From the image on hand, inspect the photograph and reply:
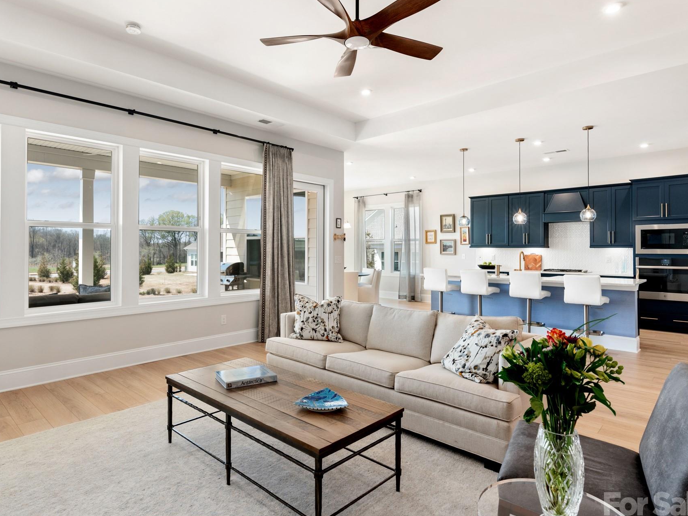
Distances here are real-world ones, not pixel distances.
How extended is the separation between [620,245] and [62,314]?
799 centimetres

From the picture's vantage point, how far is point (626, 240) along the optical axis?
719 centimetres

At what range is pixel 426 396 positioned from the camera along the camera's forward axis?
8.91 feet

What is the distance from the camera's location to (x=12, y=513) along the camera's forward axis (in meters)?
1.96

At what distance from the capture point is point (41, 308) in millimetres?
3885

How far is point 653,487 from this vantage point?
1480 millimetres

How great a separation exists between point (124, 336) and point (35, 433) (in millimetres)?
1616

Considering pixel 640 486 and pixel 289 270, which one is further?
pixel 289 270

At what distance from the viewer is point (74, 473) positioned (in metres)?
2.32

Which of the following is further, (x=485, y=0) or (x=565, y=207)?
(x=565, y=207)

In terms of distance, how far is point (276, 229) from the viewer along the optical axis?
18.5ft

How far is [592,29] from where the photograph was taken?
3630 mm

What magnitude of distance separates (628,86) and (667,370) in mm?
2917

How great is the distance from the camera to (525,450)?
180 centimetres

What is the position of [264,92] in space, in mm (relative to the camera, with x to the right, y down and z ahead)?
(-934, -1938, 4907)

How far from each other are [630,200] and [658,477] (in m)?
6.90

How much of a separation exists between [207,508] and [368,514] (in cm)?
78

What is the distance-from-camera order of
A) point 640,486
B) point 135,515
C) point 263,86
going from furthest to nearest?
point 263,86 → point 135,515 → point 640,486

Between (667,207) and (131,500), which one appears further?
(667,207)

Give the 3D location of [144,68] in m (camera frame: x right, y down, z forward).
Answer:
(-1.86, -1.76, 3.84)

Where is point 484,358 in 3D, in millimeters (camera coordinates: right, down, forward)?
(864, 621, 2690)

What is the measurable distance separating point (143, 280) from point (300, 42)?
119 inches

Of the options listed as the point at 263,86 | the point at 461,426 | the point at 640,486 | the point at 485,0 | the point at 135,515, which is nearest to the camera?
the point at 640,486
